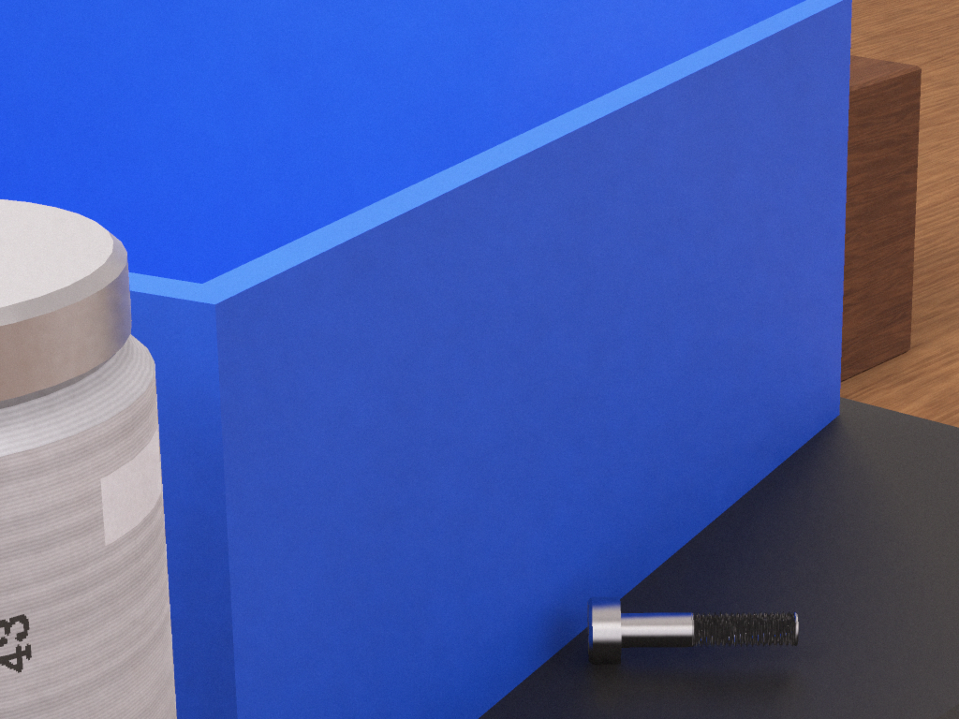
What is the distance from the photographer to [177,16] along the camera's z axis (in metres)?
0.79

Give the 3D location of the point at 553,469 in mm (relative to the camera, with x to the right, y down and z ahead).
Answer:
(16, 24, 570)

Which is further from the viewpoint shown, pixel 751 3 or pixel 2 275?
pixel 751 3

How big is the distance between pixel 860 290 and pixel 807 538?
240.9cm

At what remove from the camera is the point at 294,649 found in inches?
19.03

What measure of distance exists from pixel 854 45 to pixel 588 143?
14.193 feet

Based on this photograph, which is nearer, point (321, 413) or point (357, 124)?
point (321, 413)

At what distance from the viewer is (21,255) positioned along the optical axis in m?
0.39

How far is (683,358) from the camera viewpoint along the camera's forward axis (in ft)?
2.05

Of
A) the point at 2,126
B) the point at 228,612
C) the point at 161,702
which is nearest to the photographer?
the point at 161,702

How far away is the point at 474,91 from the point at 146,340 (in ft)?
1.01

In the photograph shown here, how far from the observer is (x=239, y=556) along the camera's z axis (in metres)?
0.46

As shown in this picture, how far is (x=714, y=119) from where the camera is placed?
2.036 feet

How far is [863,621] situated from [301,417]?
18.2cm

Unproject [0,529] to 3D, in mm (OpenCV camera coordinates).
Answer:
(-68, 24, 366)

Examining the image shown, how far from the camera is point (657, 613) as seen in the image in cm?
57.8

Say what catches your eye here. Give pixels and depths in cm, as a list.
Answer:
- bolt [678, 629]: 57.4 cm

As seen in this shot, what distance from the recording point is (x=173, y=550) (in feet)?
1.52
